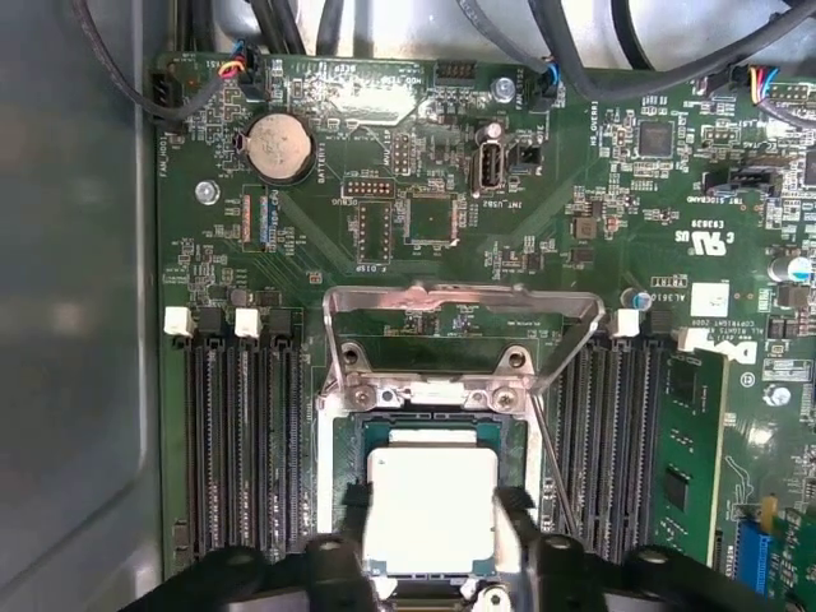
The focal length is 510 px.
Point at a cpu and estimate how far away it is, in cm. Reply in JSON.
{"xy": [432, 504], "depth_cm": 16.6}
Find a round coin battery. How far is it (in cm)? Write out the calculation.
Position in the image: (278, 145)
Edges: (252, 117), (307, 175)
Size in pixels = sqrt((307 - 252)^2 + (175 - 117)^2) = 80 px
Actual size: about 2.4 cm
Distance = focal length * actual size / size in pixels = 510 * 2.4 / 80 = 15.3 cm
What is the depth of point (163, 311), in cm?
16.5
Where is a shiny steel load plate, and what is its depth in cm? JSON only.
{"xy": [459, 302], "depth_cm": 17.1}
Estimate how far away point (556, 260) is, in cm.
17.0
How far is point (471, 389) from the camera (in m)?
0.165
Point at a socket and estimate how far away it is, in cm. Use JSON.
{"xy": [342, 440], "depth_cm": 17.0}
